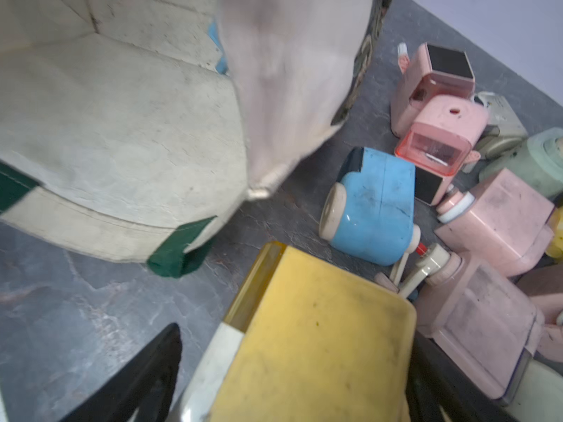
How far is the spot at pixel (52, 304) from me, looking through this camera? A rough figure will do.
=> 18 centimetres
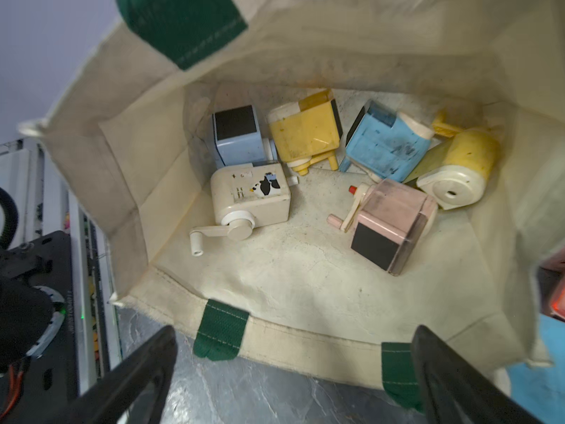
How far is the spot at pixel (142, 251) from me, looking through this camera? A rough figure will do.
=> 19 centimetres
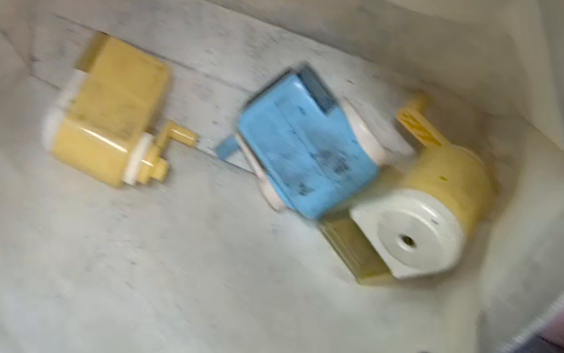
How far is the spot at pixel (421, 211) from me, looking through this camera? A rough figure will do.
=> 30 centimetres
